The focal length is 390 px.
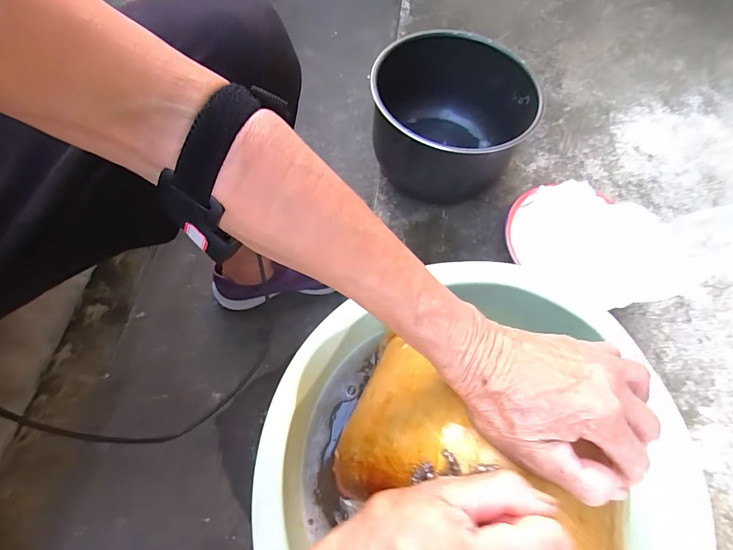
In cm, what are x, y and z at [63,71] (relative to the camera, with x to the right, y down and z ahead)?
(-11.8, -7.9, 15.1)

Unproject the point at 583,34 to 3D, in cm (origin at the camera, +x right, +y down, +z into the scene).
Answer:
(48.1, -53.2, 85.7)

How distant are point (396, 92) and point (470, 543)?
2.146 ft

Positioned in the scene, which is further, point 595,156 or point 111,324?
point 595,156

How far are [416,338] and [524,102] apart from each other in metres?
0.507

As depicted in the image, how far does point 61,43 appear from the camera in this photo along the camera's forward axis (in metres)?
0.147

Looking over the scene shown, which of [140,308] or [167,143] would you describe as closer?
[167,143]

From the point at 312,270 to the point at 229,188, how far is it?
64 mm

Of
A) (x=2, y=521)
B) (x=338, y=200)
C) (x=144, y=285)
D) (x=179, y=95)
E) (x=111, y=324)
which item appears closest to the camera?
(x=179, y=95)

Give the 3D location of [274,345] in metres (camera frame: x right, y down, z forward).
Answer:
(-0.148, 0.113, 0.620)

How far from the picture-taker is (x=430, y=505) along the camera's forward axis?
193 mm

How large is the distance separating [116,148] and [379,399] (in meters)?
0.233

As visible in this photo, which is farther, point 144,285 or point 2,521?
point 144,285

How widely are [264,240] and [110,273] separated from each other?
1.608 ft

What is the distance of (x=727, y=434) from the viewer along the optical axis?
481mm

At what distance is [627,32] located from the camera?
2.896ft

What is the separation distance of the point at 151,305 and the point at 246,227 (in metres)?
0.535

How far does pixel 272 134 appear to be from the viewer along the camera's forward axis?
0.660ft

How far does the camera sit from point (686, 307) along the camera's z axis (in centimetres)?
55.8

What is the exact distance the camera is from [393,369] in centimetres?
31.3

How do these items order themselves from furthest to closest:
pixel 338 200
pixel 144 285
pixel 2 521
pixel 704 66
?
pixel 704 66 > pixel 144 285 > pixel 2 521 > pixel 338 200

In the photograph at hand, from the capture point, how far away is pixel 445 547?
17.6 centimetres

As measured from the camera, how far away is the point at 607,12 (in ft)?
3.000
